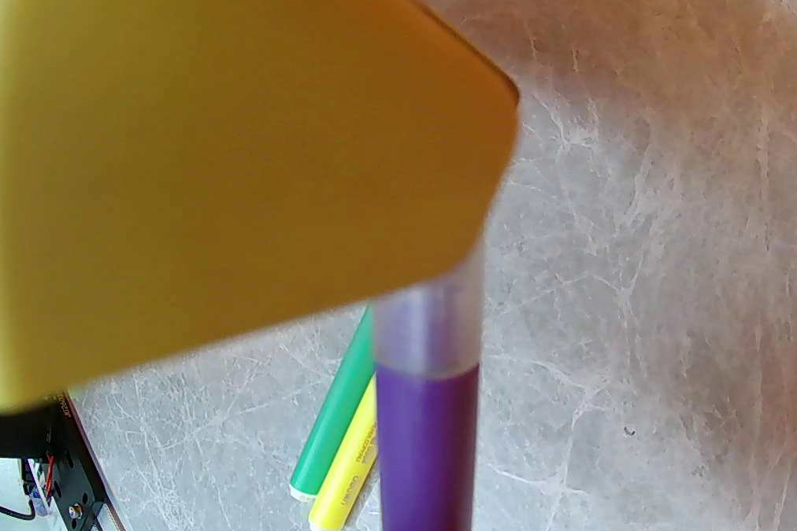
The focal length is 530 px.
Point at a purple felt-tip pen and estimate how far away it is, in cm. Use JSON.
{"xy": [428, 324], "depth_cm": 6.4}
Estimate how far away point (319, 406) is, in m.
0.232
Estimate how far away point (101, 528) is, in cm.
29.7
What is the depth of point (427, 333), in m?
0.065
